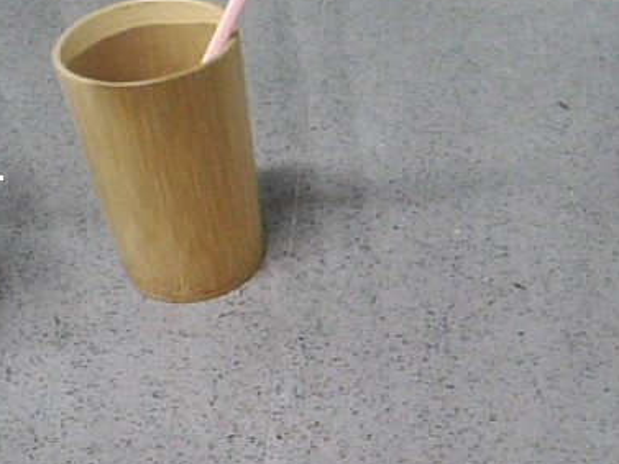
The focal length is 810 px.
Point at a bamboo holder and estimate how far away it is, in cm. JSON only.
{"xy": [160, 117], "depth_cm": 34.1}
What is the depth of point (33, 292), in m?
0.440
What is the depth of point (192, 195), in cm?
37.4
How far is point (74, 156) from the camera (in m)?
0.526
